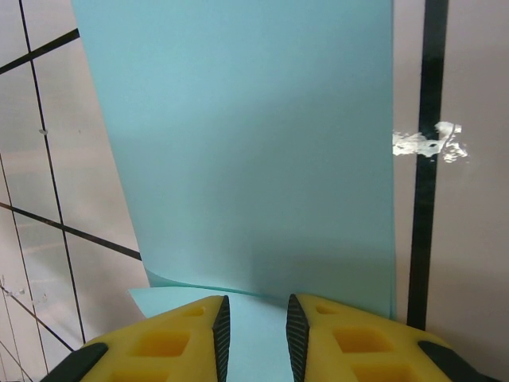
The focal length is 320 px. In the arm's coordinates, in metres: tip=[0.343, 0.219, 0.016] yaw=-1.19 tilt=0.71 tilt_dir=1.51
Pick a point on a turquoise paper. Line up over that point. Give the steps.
Turquoise paper: pixel (248, 109)
Where the gripper would land: (274, 300)
Gap right in the image ≈ -0.007 m
Gap up in the image ≈ 0.059 m
Image right, in the arm's axes = (cos(yaw), sin(yaw)) = (cos(-1.19), sin(-1.19)) = (0.372, -0.928)
Image up, in the arm's axes = (-sin(yaw), cos(yaw)) = (0.928, 0.372)
Move = gap right · image right + gap up · image up = -0.007 · (0.372, -0.928) + 0.059 · (0.928, 0.372) = (0.052, 0.028) m
Target = tip + move = (0.343, 0.219) + (0.052, 0.028) = (0.395, 0.247) m
Length of the move = √(0.052² + 0.028²) = 0.059 m
Already lined up (within 0.02 m)? 0.059 ≥ 0.02, so no
